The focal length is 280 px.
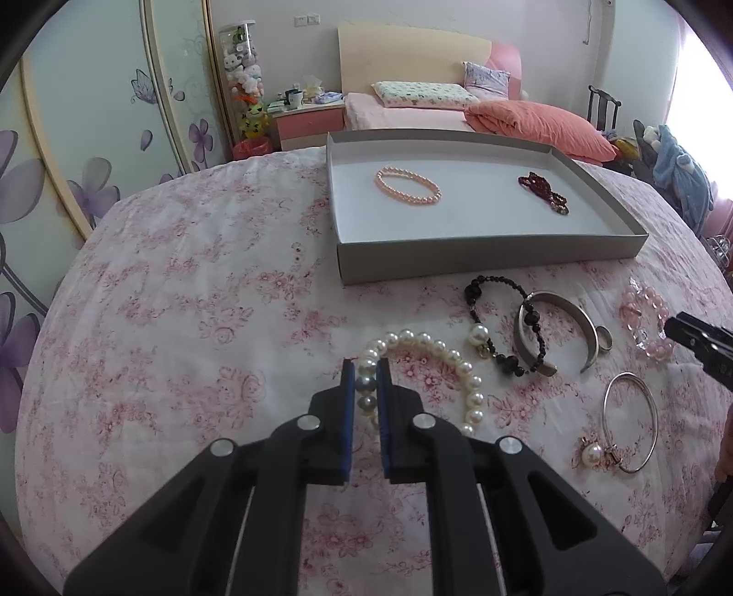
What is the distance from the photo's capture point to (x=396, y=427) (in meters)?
0.074

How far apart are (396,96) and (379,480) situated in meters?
1.805

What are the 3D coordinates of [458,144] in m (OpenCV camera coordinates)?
(0.116, -0.193, 0.301)

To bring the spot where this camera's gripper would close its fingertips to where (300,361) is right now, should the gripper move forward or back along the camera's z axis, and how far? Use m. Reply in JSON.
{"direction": "forward", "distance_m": 0.019}

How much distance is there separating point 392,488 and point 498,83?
243.6 cm

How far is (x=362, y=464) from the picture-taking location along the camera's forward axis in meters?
0.116

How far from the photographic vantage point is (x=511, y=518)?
1.65 inches

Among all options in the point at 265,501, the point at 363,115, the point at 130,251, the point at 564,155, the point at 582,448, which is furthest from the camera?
the point at 363,115

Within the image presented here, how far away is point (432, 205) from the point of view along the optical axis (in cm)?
23.8

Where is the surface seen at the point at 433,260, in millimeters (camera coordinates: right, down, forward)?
(42, -24, 172)

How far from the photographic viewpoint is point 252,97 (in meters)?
1.413

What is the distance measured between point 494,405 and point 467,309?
6.3 cm

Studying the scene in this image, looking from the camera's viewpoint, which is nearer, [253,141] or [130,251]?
[130,251]

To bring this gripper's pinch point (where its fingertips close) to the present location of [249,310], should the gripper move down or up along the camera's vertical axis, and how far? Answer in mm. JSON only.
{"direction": "up", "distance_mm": 28}

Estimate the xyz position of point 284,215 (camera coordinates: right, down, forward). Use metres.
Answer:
(-0.071, -0.073, 0.233)

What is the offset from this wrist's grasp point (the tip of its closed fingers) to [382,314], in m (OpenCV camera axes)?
(0.010, -0.026, 0.038)

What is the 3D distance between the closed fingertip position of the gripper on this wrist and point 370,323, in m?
0.040

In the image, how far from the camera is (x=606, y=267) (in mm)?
194

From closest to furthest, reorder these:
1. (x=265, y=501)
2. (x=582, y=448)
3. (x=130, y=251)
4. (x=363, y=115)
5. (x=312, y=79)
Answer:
(x=265, y=501)
(x=582, y=448)
(x=130, y=251)
(x=363, y=115)
(x=312, y=79)

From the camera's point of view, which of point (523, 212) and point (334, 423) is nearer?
point (334, 423)

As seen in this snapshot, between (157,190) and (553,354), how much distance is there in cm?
49.2

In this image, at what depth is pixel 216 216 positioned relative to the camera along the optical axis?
0.242m

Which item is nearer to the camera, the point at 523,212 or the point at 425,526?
the point at 425,526

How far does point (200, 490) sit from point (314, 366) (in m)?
0.103

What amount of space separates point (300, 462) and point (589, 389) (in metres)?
0.173

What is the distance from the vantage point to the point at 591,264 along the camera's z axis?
19.6 centimetres

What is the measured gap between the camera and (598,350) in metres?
0.145
